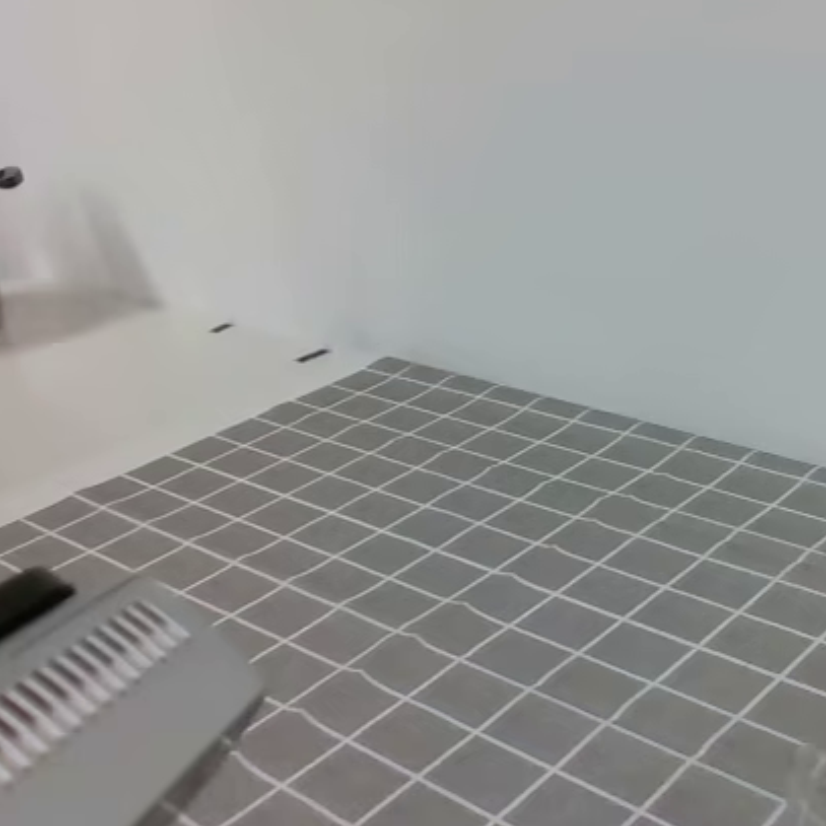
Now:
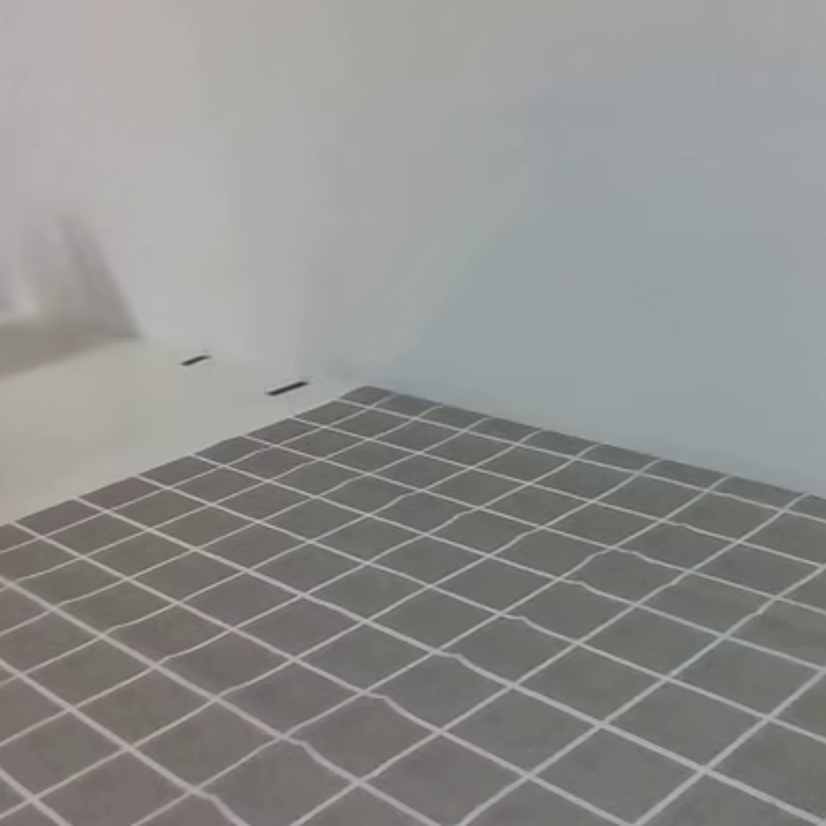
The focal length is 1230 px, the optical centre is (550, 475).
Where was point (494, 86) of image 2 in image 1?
[509, 124]
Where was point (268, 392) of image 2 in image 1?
[297, 359]
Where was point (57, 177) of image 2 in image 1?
[87, 163]
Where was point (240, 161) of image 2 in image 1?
[274, 164]
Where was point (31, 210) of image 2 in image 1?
[57, 189]
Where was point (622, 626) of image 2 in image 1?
[628, 550]
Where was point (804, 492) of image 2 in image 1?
[753, 448]
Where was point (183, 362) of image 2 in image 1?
[210, 329]
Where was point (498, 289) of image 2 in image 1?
[506, 283]
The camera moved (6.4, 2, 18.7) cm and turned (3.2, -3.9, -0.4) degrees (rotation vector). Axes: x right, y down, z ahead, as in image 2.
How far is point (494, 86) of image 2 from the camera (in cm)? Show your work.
Same point in image 1: (509, 124)
Lens distortion: small
With the camera's turn undone = (509, 124) rotated by (-3.2, 3.9, 0.4) degrees = (595, 197)
Disparity in y = 197 − 86 = 111 px
Pixels from centre = 197 − 475 = -278 px
Depth = (focal length × move down − pixels from centre × move ahead) / disparity = (1230 × 2 − (-278) × 18.7) / 111 = (2460 − (-5198.6)) / 111 = 7658.6 / 111 = 69.0 cm
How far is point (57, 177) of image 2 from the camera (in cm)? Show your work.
Same point in image 1: (87, 163)
Lens distortion: small
With the camera's turn undone = (87, 163) rotated by (-3.2, 3.9, 0.4) degrees = (187, 239)
Disparity in x = 187 − 57 = 130 px
Pixels from centre = 187 − 550 = -363 px
Depth = (focal length × move right − pixels from centre × move ahead) / disparity = (1230 × 6.4 − (-363) × 18.7) / 130 = (7872 − (-6788.1)) / 130 = 14660.1 / 130 = 112.8 cm
